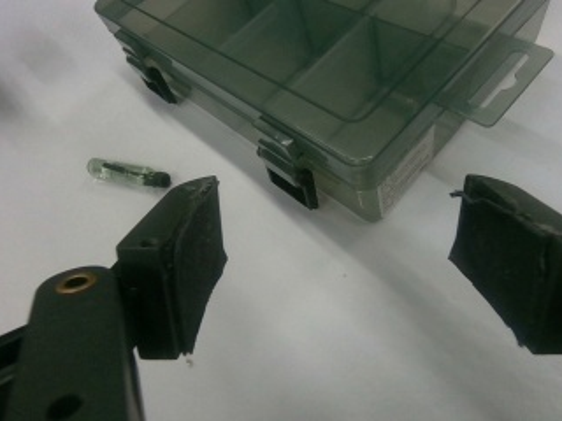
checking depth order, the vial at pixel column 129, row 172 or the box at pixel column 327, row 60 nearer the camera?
the box

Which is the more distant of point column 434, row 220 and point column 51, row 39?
point column 51, row 39

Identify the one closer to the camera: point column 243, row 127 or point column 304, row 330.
point column 304, row 330

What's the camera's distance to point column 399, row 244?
about 14.8 centimeters

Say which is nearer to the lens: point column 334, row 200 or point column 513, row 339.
point column 513, row 339

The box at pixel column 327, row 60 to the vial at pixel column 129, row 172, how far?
about 11.8 centimeters

